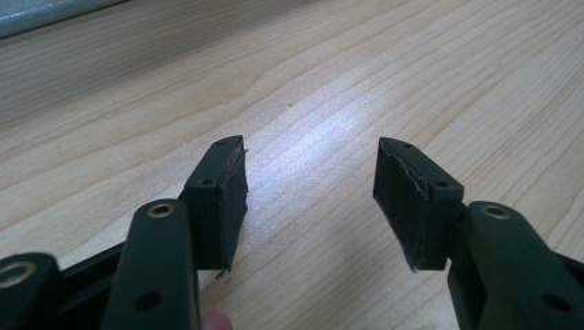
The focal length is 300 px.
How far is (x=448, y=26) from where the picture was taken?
184 millimetres

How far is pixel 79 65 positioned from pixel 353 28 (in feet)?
0.45

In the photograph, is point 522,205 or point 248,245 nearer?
point 248,245

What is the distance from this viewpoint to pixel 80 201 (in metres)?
0.11

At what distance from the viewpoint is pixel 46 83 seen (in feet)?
0.41

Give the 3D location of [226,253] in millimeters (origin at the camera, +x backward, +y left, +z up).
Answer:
(-80, 18, -24)

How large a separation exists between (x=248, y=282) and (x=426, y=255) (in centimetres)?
6.1

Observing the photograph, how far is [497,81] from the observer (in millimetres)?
172

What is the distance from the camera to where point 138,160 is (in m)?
0.12

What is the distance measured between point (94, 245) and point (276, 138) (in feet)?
0.26

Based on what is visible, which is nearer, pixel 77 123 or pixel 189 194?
pixel 189 194

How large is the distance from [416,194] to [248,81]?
0.10 m

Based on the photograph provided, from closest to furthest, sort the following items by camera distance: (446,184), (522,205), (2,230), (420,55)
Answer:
1. (446,184)
2. (2,230)
3. (522,205)
4. (420,55)

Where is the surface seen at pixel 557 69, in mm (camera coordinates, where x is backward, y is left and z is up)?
(-185, -166, 60)

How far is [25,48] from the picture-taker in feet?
0.42

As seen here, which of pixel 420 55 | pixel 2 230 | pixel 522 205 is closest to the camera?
pixel 2 230

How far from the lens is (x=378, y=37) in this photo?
0.17 m

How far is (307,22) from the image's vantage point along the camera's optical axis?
16.4cm

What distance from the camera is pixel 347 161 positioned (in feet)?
0.44

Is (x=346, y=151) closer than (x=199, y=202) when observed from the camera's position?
No

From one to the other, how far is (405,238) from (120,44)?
146 millimetres

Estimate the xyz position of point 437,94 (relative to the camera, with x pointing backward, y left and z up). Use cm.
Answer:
(-15.9, -7.8, 3.8)

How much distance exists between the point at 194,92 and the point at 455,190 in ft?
0.36
